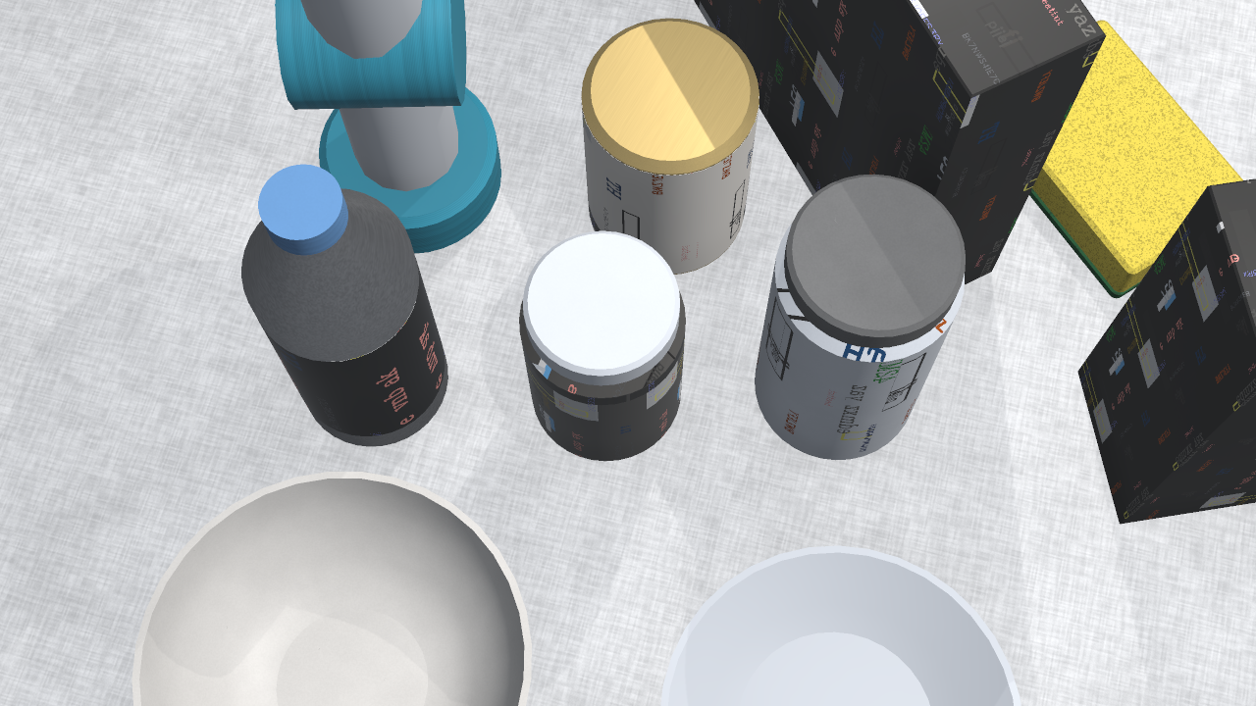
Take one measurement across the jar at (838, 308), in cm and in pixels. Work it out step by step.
Physical size ≈ 7.0 cm
Opposite edges: (772, 278), (937, 354)
Size in pixels = √((937 - 772)² + (354 - 278)²) = 182 px
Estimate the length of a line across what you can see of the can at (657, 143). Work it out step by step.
Physical size ≈ 7.1 cm
Opposite edges: (584, 134), (752, 156)
Size in pixels = √((752 - 584)² + (156 - 134)²) = 169 px
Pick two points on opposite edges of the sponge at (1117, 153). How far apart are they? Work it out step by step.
Physical size ≈ 7.9 cm
Opposite edges: (1046, 215), (1176, 103)
Size in pixels = √((1176 - 1046)² + (215 - 103)²) = 172 px
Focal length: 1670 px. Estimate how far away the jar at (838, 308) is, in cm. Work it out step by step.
Distance from the camera = focal length · physical size / size in pixels = 1670 · 7.0 / 182 = 64.2 cm
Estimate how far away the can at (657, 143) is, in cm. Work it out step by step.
Distance from the camera = focal length · physical size / size in pixels = 1670 · 7.1 / 169 = 70.2 cm
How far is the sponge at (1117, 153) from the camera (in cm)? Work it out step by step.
Distance from the camera = focal length · physical size / size in pixels = 1670 · 7.9 / 172 = 76.7 cm
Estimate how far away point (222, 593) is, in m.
0.70
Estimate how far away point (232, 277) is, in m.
0.78
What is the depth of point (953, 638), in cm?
70.0
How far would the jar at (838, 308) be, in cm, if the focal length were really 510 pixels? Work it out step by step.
Distance from the camera = focal length · physical size / size in pixels = 510 · 7.0 / 182 = 19.6 cm
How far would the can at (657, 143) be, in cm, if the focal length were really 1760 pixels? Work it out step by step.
Distance from the camera = focal length · physical size / size in pixels = 1760 · 7.1 / 169 = 73.9 cm
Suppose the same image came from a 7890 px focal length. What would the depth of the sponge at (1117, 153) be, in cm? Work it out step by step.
Distance from the camera = focal length · physical size / size in pixels = 7890 · 7.9 / 172 = 362.4 cm
